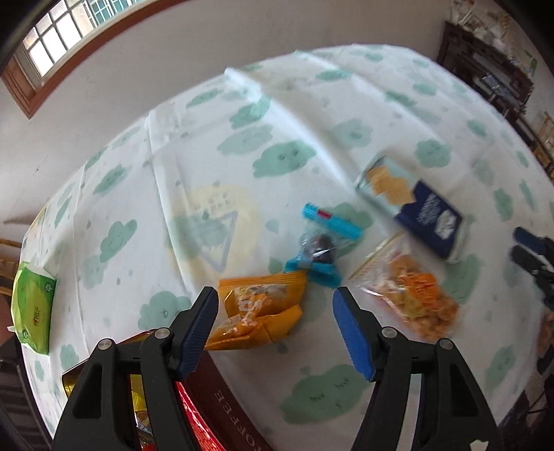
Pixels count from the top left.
What depth would a depth sensor at the camera report for the spot at (202,403) (cm)? Answer in a sentence.
=> From the look of it, the spot at (202,403) is 9.1 cm from the camera.
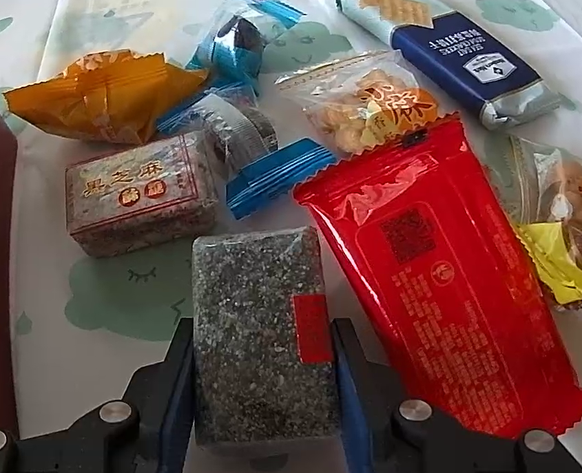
What depth would a depth sensor at the camera report for the spot at (568,431) (cm)? Answer in a sentence.
=> From the look of it, the spot at (568,431) is 11.2 cm from the camera.
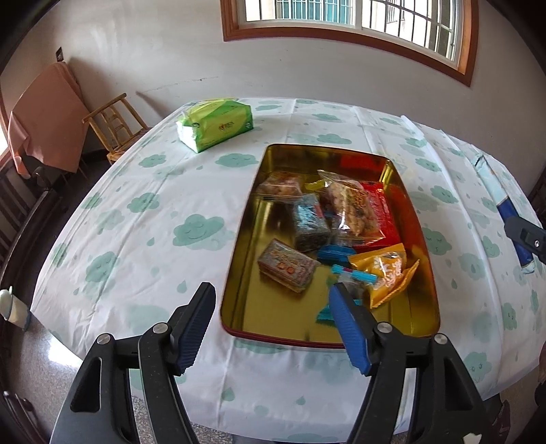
What depth would a depth sensor at the camera report for the spot at (390,122) (cm)? Answer in a sentence.
=> From the look of it, the spot at (390,122) is 45.9 cm from the camera.
